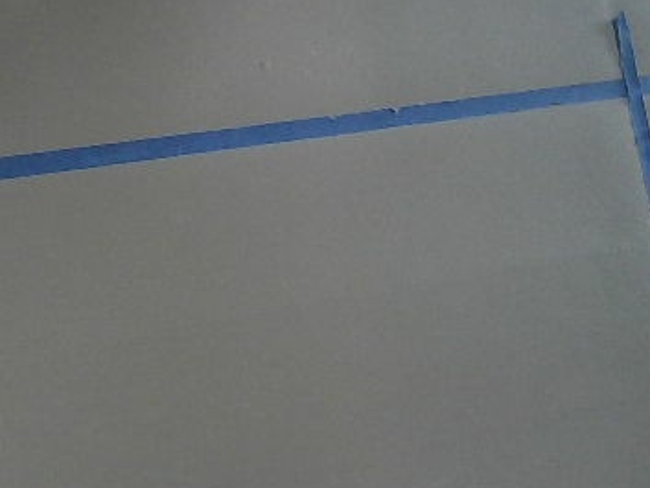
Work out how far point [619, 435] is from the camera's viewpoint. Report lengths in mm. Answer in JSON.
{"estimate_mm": 439}
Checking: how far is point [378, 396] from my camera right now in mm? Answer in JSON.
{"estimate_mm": 404}
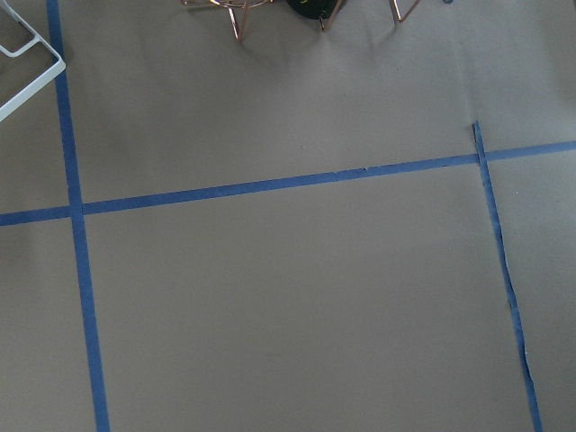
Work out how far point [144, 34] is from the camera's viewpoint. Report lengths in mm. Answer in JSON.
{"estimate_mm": 384}
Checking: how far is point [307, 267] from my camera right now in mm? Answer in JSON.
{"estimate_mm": 393}
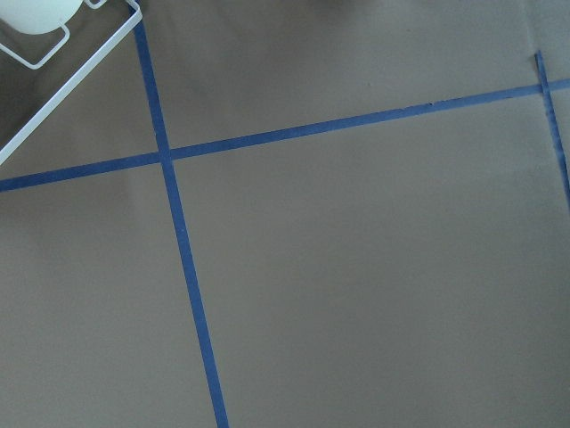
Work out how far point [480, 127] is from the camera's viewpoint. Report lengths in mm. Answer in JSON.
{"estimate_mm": 428}
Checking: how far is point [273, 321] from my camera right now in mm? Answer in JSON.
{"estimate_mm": 383}
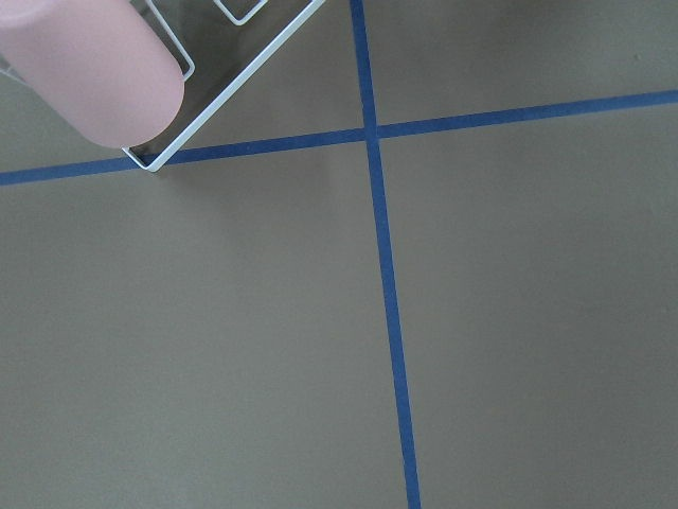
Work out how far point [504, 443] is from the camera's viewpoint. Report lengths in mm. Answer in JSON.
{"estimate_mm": 380}
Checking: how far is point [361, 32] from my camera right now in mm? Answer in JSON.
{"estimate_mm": 375}
